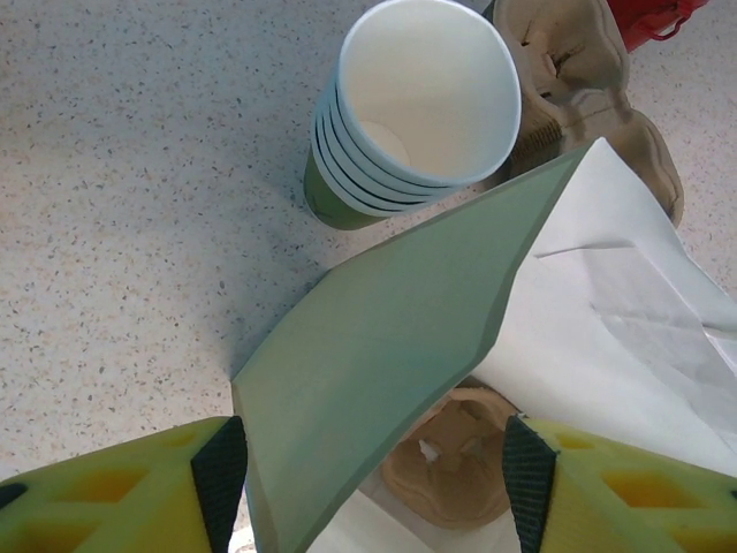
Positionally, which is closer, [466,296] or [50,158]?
[466,296]

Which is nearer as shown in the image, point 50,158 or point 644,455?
point 644,455

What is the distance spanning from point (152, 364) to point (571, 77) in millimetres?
385

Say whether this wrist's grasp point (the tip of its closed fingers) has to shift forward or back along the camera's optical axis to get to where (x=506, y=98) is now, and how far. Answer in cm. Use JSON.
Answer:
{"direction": "forward", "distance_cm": 11.6}

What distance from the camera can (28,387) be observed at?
0.282m

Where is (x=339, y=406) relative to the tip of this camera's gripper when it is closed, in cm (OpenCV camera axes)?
(-0.8, -0.4, 1.2)

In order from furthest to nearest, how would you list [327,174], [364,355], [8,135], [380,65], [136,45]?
[136,45], [8,135], [327,174], [380,65], [364,355]

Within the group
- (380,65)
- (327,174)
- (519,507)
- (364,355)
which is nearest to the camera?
(519,507)

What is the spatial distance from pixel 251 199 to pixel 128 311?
0.116 metres

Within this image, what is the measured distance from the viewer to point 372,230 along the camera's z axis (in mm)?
363

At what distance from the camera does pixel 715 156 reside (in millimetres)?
499

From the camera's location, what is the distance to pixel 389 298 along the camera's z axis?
136mm

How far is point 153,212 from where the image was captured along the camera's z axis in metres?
0.315

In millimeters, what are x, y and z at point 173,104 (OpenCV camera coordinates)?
(-143, -126, 327)

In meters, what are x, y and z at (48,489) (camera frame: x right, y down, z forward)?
(-0.045, 0.030, 0.062)

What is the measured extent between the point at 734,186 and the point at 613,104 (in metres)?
0.294

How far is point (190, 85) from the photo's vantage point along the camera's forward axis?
0.332 m

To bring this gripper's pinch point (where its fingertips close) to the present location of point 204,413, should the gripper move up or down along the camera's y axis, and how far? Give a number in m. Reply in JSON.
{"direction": "down", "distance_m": 0.062}

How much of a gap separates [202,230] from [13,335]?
0.134 meters

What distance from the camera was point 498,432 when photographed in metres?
0.341

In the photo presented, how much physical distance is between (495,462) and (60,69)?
1.384 ft

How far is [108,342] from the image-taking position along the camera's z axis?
11.75 inches

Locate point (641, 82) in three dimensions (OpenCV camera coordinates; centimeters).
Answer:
(29.4, -20.7, 47.6)

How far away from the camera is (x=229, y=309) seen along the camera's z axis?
0.324m

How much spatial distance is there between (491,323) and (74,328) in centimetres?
30.4

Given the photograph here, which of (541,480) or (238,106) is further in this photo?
(238,106)

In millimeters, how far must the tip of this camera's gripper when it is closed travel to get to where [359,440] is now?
10
